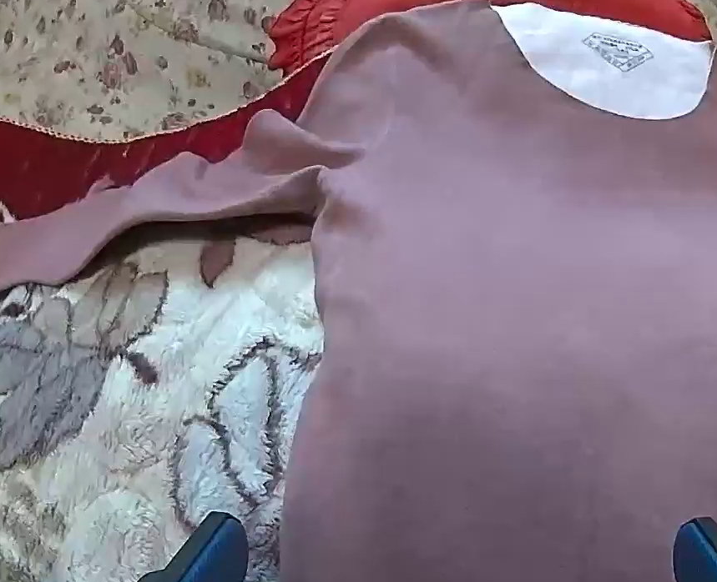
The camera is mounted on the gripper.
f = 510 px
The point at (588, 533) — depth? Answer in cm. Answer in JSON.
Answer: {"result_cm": 14.5}
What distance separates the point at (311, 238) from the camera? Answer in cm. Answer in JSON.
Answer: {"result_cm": 25.3}
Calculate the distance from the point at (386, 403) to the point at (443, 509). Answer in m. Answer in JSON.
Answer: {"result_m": 0.043}
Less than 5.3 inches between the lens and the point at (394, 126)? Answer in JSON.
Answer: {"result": false}
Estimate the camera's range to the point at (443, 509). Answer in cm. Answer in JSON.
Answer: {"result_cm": 15.4}
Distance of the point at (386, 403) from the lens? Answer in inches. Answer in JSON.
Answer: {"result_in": 7.0}
